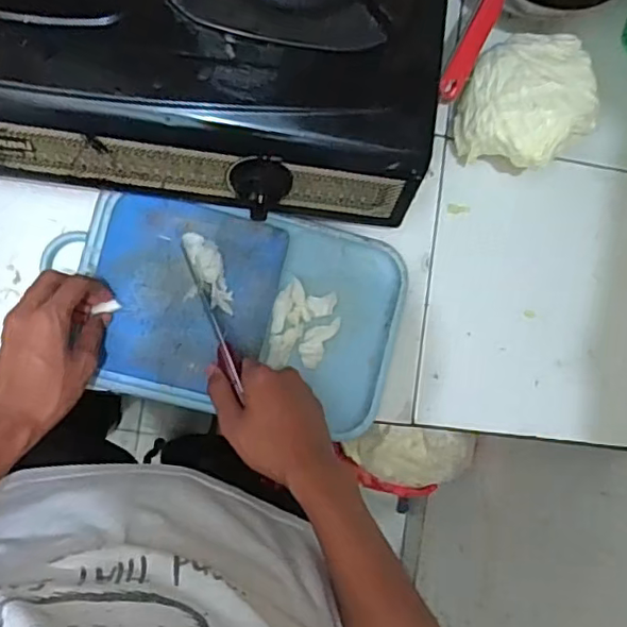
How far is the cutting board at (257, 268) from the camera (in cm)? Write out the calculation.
Opposite edges: (41, 268), (394, 340)
True size ≈ 34.7 cm
Size in the image = sqrt((394 - 41)^2 + (340 - 268)^2) = 360 px
Focal length ≈ 640 px
Depth = focal length * true size / size in the image = 640 * 34.7 / 360 = 61.7 cm
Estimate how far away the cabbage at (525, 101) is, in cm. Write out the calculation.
Opposite edges: (456, 106), (599, 106)
True size ≈ 14.0 cm
Size in the image = 599 - 456 = 143 px
Depth = focal length * true size / size in the image = 640 * 14.0 / 143 = 62.7 cm
